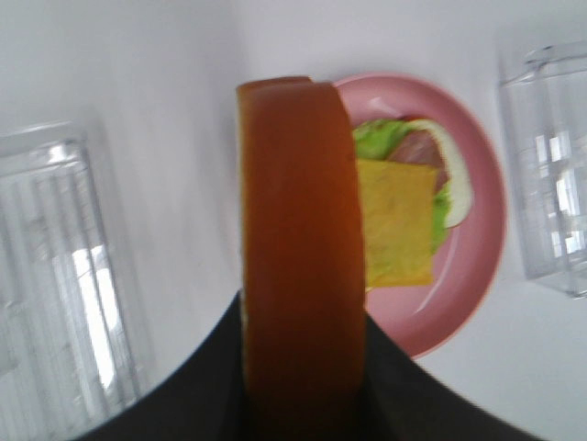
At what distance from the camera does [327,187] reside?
72mm

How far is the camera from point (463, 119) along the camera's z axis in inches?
14.05

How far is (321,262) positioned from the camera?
7.1 cm

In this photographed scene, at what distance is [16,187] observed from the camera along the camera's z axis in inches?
11.44

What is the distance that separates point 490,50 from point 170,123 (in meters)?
0.281

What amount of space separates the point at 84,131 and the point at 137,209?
0.201 ft

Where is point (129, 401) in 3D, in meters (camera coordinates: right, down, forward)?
(-0.109, 0.135, 0.307)

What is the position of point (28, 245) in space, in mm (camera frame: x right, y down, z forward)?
(-168, 29, 292)

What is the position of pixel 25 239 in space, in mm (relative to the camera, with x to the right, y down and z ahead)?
(-170, 25, 292)

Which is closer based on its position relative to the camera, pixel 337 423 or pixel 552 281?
pixel 337 423

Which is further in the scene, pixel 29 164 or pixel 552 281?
pixel 552 281

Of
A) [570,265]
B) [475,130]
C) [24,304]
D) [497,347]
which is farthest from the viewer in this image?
[570,265]

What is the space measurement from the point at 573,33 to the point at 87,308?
0.474 m

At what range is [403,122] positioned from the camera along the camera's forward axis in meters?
0.337

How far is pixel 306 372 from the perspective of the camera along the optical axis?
72 millimetres

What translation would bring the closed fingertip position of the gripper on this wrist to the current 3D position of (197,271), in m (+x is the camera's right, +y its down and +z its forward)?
(-0.067, 0.019, 0.202)

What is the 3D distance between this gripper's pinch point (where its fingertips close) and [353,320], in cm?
4.9

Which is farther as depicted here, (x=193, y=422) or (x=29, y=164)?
(x=29, y=164)

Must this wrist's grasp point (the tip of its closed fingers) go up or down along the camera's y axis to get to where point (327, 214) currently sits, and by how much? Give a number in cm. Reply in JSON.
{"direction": "up", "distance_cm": 2.9}

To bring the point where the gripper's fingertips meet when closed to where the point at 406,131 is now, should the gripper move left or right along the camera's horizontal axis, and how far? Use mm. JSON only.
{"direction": "right", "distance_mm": 86}

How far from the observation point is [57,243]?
0.297 meters

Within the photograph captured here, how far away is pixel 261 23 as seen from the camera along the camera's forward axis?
13.37 inches

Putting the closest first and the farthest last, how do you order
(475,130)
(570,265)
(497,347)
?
(475,130)
(497,347)
(570,265)

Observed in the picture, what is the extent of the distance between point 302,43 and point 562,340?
0.351 meters

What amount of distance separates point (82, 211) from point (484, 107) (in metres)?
0.333

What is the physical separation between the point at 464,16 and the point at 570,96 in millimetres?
130

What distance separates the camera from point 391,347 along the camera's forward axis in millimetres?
87
